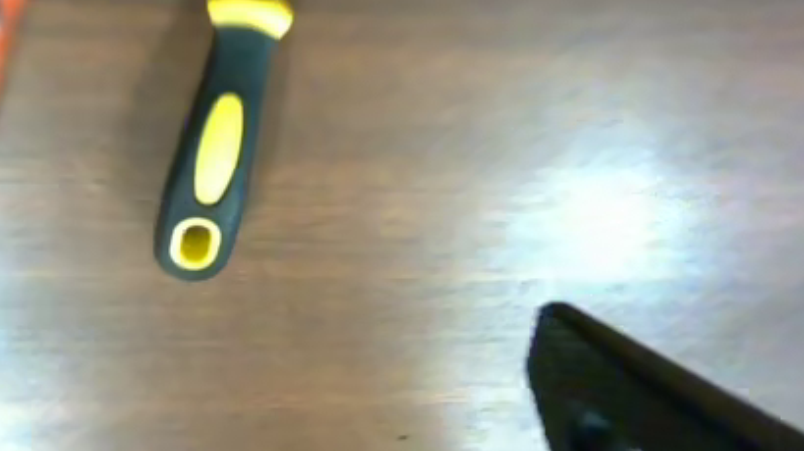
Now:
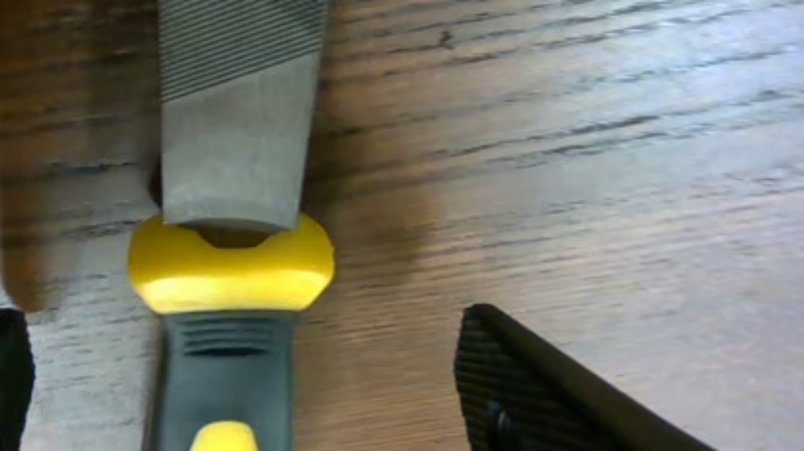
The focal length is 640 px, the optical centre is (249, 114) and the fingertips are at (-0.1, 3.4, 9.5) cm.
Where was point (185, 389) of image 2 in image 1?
[223, 68]
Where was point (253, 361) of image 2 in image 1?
[251, 59]
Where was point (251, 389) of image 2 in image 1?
[247, 75]
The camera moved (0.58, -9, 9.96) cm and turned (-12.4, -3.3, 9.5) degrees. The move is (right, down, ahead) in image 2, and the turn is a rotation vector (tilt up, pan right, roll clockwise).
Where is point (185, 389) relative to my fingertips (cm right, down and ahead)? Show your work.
Match in image 1: (223, 68)
Lens distortion: small
Corrected for the turn = (223, 68) rotated by (12.4, 3.3, -9.5) degrees = (240, -73)
Disparity in y = -73 - 389 = -462 px
Pixels from centre = -73 - 114 = -187 px
Depth = (focal length * move down - pixels from centre * move ahead) / disparity = (640 * (-9) - (-187) * 9.96) / (-462) = (-5760 - (-1862.52)) / (-462) = -3897.48 / (-462) = 8.4 cm
Right of the camera = (x - centre x) * depth / focal length = (185 - 249) * 8.4 / 640 = -0.8 cm
Down from the camera = (y - centre y) * depth / focal length = (389 - 114) * 8.4 / 640 = 3.6 cm
Offset = (right, down, depth) - fingertips = (-0.8, 3.6, 8.4) - (-0.1, 3.4, 9.5) = (-0.7, 0.2, -1.1) cm
Would the fingertips close on that exact spot? yes
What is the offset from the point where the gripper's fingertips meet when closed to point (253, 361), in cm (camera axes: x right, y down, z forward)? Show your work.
Match in image 1: (251, 59)
Lens distortion: small
Corrected for the turn = (251, 59) rotated by (12.4, 3.3, -9.5) degrees = (267, -88)
Disparity in y = -88 - 361 = -449 px
Pixels from centre = -88 - 114 = -202 px
Depth = (focal length * move down - pixels from centre * move ahead) / disparity = (640 * (-9) - (-202) * 9.96) / (-449) = (-5760 - (-2011.92)) / (-449) = -3748.08 / (-449) = 8.3 cm
Right of the camera = (x - centre x) * depth / focal length = (253 - 249) * 8.3 / 640 = 0.1 cm
Down from the camera = (y - centre y) * depth / focal length = (361 - 114) * 8.3 / 640 = 3.2 cm
Offset = (right, down, depth) - fingertips = (0.1, 3.2, 8.3) - (-0.1, 3.4, 9.5) = (0.2, -0.2, -1.2) cm
Would the fingertips close on that exact spot? yes
